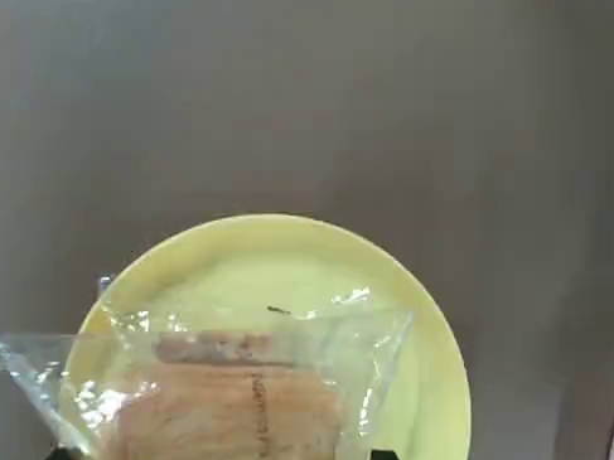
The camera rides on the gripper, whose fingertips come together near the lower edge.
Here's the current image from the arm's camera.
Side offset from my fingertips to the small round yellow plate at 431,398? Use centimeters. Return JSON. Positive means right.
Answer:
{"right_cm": 9}
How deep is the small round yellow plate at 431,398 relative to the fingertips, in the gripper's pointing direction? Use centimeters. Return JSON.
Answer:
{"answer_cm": 8}
